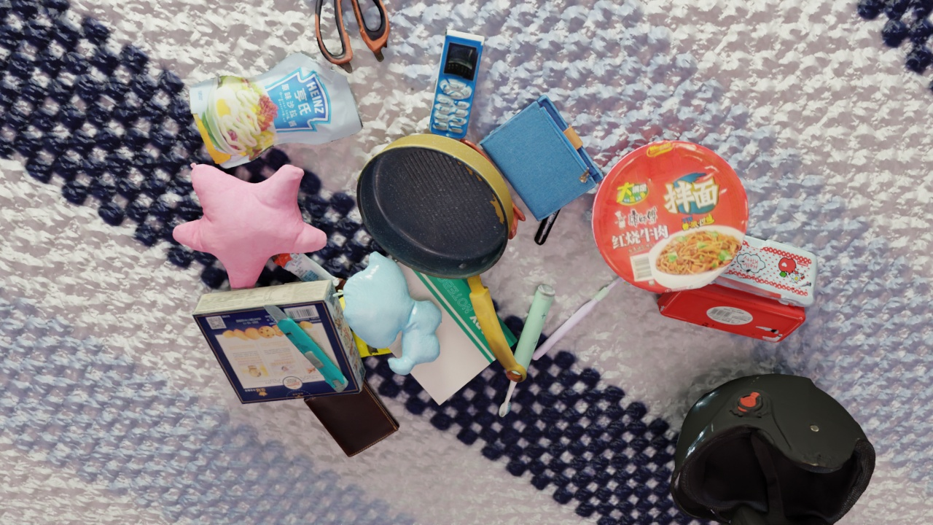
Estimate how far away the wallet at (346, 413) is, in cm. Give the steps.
Endpoints: (314, 397), (357, 454)
Physical size ≈ 10.8 cm
Size in pixels = √((357 − 314)² + (454 − 397)²) = 71 px
Focal length ≈ 670 px
Distance = focal length × physical size ÷ size in pixels = 670 × 10.8 ÷ 71 = 101.9 cm
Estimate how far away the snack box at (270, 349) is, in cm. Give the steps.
Endpoints: (205, 339), (354, 340)
Physical size ≈ 20.2 cm
Size in pixels = √((354 − 205)² + (340 − 339)²) = 149 px
Distance = focal length × physical size ÷ size in pixels = 670 × 20.2 ÷ 149 = 90.8 cm
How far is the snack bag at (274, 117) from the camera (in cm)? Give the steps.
Endpoints: (198, 131), (349, 85)
Physical size ≈ 19.2 cm
Size in pixels = √((349 − 198)² + (131 − 85)²) = 158 px
Distance = focal length × physical size ÷ size in pixels = 670 × 19.2 ÷ 158 = 81.4 cm
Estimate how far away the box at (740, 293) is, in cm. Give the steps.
Endpoints: (663, 294), (800, 325)
Physical size ≈ 19.6 cm
Size in pixels = √((800 − 663)² + (325 − 294)²) = 140 px
Distance = focal length × physical size ÷ size in pixels = 670 × 19.6 ÷ 140 = 93.8 cm
